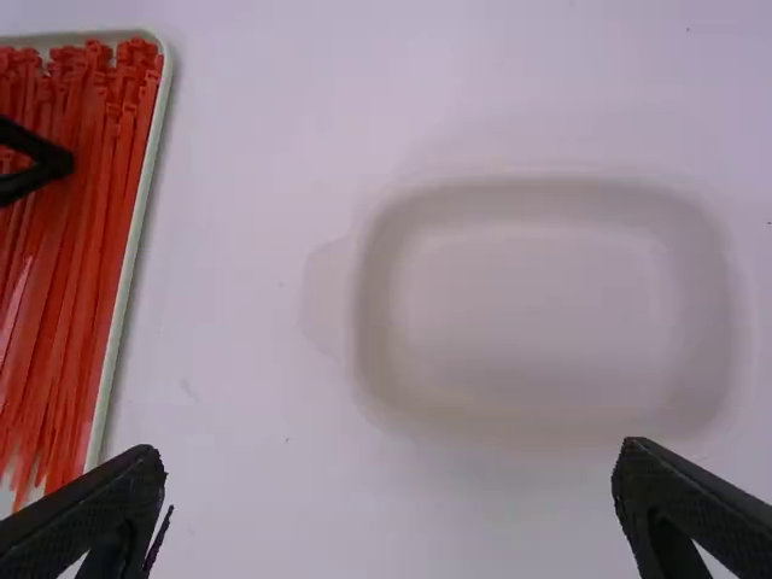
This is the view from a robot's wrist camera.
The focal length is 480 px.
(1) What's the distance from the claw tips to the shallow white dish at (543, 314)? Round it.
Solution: 0.20 m
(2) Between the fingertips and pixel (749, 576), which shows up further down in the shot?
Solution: pixel (749, 576)
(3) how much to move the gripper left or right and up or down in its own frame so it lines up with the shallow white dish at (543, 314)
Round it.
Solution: 0.09 m right and 0.05 m down
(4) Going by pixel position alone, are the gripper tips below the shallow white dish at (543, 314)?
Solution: yes
